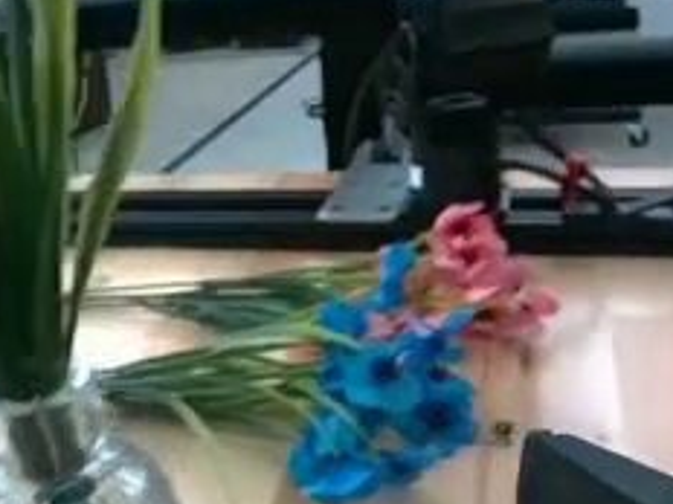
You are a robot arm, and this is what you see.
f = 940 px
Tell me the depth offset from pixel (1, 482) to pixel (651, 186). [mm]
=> ~451 millimetres
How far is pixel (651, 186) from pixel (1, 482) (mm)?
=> ~534 millimetres
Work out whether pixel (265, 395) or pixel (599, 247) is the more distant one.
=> pixel (599, 247)
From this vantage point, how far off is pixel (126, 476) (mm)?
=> ~213 millimetres
